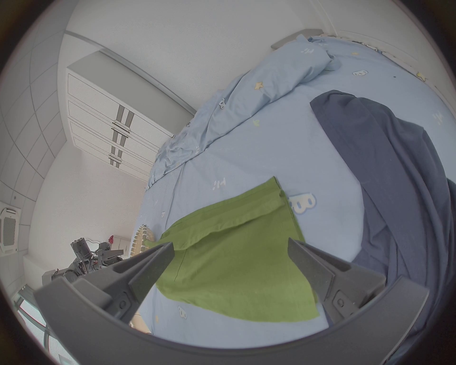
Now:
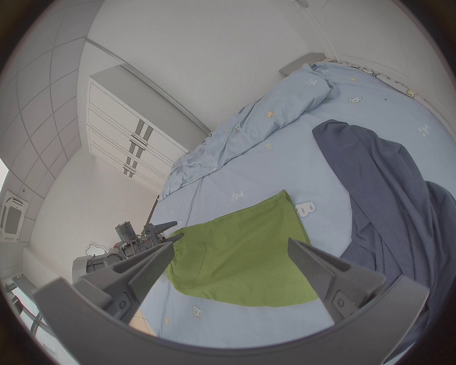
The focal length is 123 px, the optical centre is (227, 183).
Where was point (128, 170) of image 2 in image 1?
[114, 160]
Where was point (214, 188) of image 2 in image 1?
[196, 175]
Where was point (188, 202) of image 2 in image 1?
[171, 191]
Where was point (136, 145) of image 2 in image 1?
[119, 133]
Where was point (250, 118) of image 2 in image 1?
[236, 92]
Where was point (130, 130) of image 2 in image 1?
[111, 118]
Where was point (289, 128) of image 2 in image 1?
[281, 102]
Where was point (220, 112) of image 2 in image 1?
[207, 92]
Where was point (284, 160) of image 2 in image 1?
[276, 140]
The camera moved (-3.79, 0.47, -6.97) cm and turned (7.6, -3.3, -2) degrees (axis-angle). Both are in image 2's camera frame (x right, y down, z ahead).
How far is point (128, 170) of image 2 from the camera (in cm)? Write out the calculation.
In image 1: (114, 160)
Lens distortion: too large to triangulate
Depth ~ 183.6 cm
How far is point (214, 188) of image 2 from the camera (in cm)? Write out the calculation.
In image 1: (196, 175)
Lens distortion: small
With the camera's turn undone = (196, 175) rotated by (-7.6, 3.3, 2) degrees = (203, 190)
Disparity in x = 203 - 214 = -11 px
Pixels from centre = 203 - 227 = -24 px
Depth = (focal length * move right - pixels from centre * move ahead) / disparity = (123 * (-3.79) - (-24) * (-6.97)) / (-11) = (-466.17 - 167.28) / (-11) = -633.45 / (-11) = 57.6 cm
